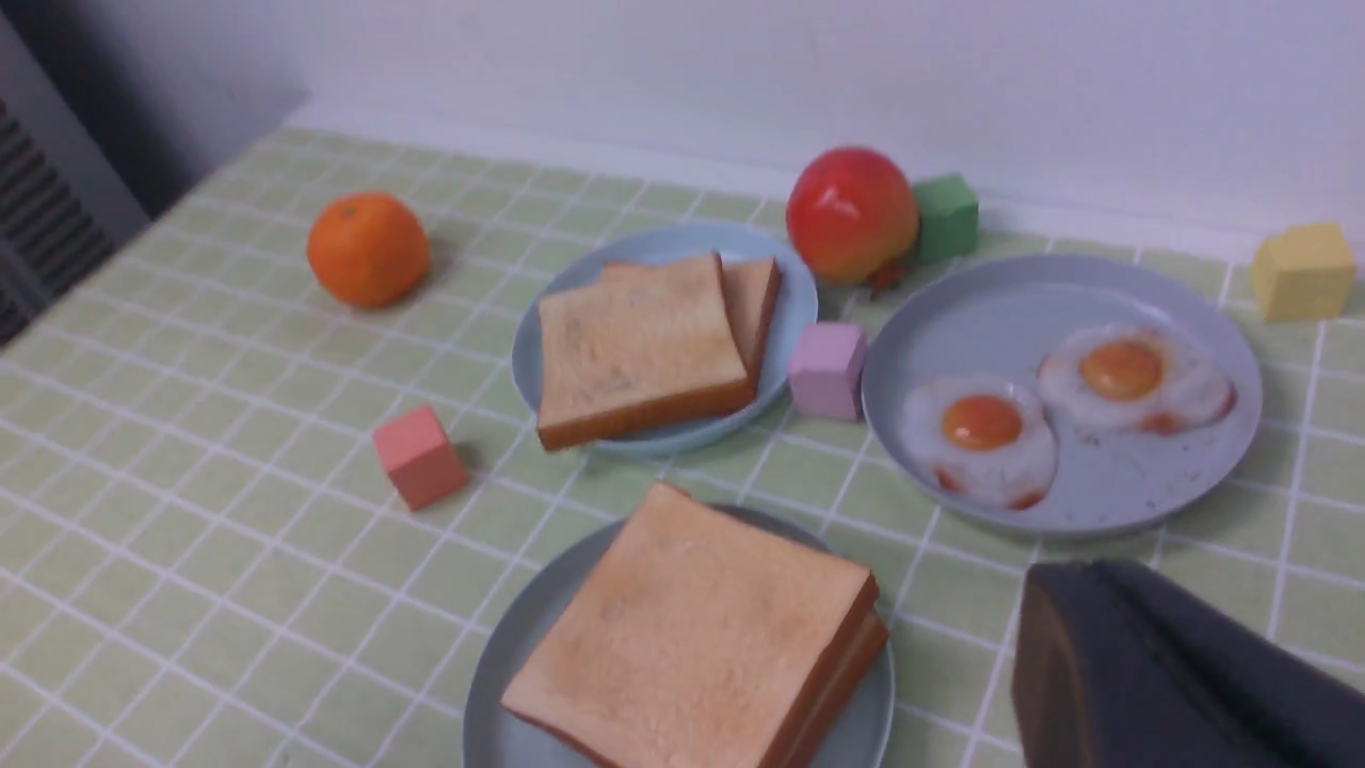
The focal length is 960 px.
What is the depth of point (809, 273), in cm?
58.5
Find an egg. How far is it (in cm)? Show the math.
Position in the image: (978, 435)
Endpoints: (904, 421), (1057, 455)
Size in the image = sqrt((1057 - 904)^2 + (455 - 421)^2) = 157 px
True size: about 7.6 cm
Distance from the camera = focal length * true size / size in the image = 960 * 7.6 / 157 = 46.5 cm
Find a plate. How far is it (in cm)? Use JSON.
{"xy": [983, 321], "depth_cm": 54.6}
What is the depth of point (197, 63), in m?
0.96
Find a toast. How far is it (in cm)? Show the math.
Position in the image: (646, 371)
Endpoints: (543, 377), (731, 330)
Size in the image = sqrt((731 - 543)^2 + (377 - 330)^2) = 194 px
True size: about 10.9 cm
Distance from the camera = focal length * true size / size in the image = 960 * 10.9 / 194 = 53.9 cm
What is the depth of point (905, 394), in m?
0.52
